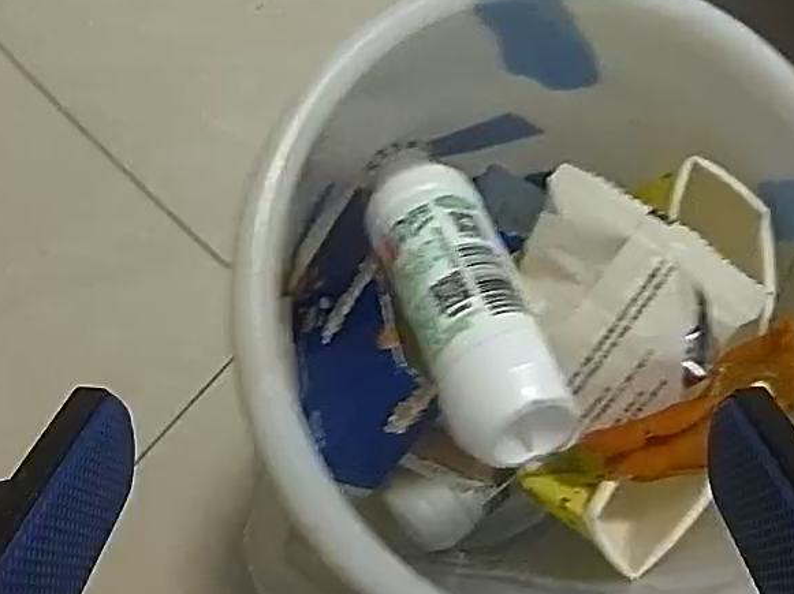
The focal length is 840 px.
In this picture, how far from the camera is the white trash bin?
Roughly 27.1 cm from the viewpoint.
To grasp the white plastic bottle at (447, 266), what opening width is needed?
My estimate is 3.4 cm.
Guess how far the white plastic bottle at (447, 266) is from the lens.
It's roughly 23.6 cm from the lens.
